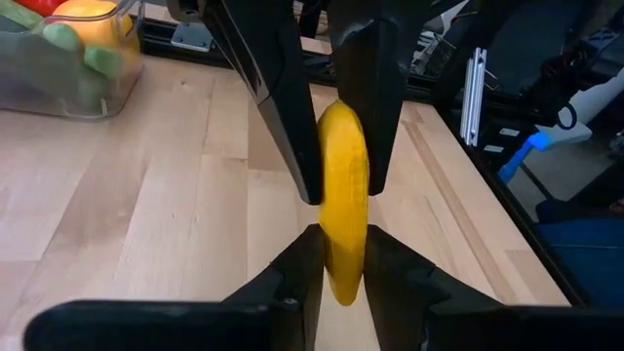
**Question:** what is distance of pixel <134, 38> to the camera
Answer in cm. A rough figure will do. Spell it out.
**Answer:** Thirty-six centimetres

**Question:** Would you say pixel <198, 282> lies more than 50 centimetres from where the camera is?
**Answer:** No

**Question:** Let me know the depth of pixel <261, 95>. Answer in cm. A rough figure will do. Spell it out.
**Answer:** Nine centimetres

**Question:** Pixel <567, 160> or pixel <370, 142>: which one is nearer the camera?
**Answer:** Pixel <370, 142>

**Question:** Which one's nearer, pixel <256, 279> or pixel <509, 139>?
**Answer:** Pixel <256, 279>

